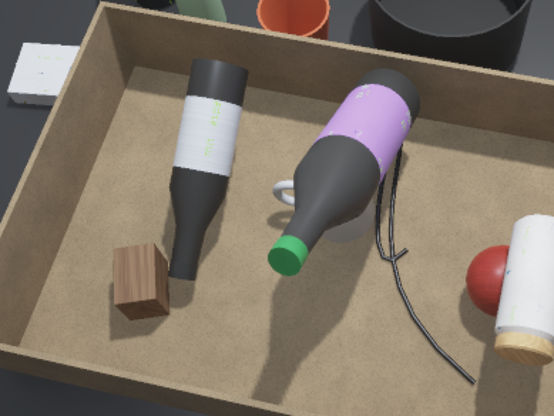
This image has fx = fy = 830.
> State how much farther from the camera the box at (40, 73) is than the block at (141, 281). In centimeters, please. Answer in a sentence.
The box at (40, 73) sits deeper in the scene than the block at (141, 281), by 17.2 centimetres.
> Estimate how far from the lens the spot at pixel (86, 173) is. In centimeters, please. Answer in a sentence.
The spot at pixel (86, 173) lies at roughly 100.9 centimetres from the camera.
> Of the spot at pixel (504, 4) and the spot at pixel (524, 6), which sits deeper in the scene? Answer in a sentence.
Of the spot at pixel (504, 4) and the spot at pixel (524, 6), the one farther from the camera is the spot at pixel (504, 4).
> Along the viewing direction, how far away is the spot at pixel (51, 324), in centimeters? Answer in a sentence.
The camera's distance to the spot at pixel (51, 324) comes out to 94.6 centimetres.
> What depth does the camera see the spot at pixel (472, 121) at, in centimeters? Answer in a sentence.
In camera coordinates, the spot at pixel (472, 121) has a depth of 96.3 centimetres.
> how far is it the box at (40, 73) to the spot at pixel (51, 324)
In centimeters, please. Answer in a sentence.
The 3D distance between the box at (40, 73) and the spot at pixel (51, 324) comes to 31.5 centimetres.
